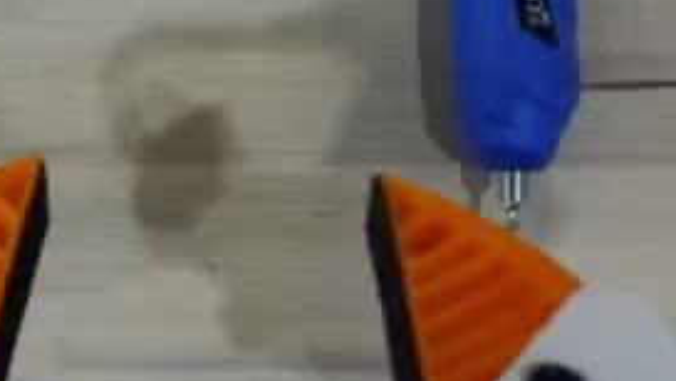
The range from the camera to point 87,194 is 0.381 metres.
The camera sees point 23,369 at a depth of 0.385 metres.
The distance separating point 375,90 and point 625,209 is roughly 0.115 metres.
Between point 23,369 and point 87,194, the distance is 0.083 metres.
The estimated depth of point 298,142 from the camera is 0.389 metres.
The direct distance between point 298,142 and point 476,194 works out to 0.078 metres.
